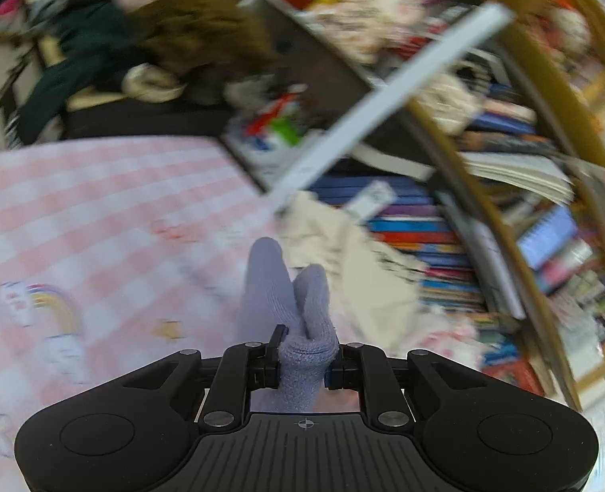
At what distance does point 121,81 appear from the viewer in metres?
0.346

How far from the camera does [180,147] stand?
0.445 metres

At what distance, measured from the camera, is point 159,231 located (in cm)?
31.1

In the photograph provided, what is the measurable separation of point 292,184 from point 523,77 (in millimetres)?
530

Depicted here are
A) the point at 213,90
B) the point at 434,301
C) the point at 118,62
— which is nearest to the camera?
the point at 118,62

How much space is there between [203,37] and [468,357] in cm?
70.5

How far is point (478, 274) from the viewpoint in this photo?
525mm

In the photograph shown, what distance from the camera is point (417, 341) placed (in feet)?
1.620

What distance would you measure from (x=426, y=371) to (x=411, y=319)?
18.71 inches

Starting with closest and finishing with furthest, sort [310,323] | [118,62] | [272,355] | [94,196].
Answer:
[272,355] → [310,323] → [94,196] → [118,62]

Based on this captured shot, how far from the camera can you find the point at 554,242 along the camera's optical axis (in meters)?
0.449

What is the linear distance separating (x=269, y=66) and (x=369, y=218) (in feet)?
1.225

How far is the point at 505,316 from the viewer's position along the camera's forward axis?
1.938ft

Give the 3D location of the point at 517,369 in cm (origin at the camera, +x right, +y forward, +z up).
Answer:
(53.6, 55.4, -30.1)

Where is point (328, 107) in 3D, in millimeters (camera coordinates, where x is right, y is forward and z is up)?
(61, 680, 342)

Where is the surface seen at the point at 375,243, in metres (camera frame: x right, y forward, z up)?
(0.136, 0.549, 0.006)

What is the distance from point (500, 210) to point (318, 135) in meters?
0.385

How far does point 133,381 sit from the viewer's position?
0.070 metres

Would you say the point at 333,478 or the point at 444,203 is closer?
the point at 333,478

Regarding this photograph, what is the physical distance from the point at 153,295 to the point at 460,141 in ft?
1.746

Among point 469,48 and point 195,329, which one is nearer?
point 195,329

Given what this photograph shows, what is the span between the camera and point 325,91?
2.247ft

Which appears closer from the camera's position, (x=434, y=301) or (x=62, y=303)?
(x=62, y=303)
